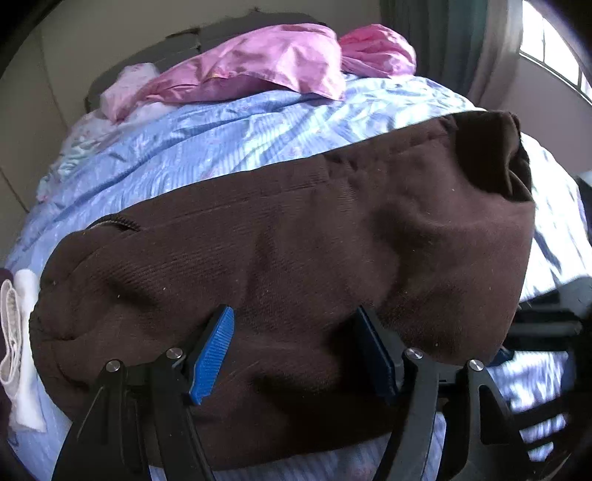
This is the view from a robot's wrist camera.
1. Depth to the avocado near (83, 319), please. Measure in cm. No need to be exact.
Not in the image.
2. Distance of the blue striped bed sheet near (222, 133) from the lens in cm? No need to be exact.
29 centimetres.
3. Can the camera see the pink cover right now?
Yes.
